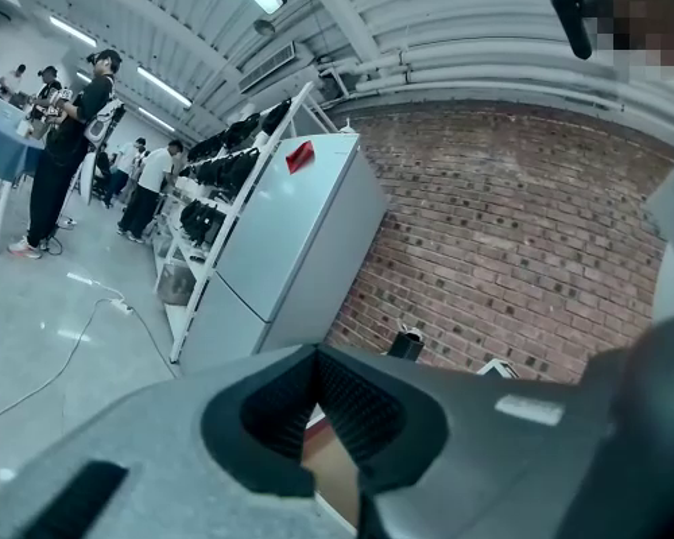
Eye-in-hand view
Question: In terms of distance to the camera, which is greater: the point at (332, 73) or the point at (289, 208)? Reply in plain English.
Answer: The more distant is the point at (332, 73).

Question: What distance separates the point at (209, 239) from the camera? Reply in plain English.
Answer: I'd say 1149 mm.

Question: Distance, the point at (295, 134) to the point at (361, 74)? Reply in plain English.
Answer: approx 1037 mm

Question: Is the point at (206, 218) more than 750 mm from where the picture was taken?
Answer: Yes.

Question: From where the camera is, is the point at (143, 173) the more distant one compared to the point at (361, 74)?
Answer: Yes.

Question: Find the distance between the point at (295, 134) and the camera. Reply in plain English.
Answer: The point at (295, 134) sits about 1070 mm away.

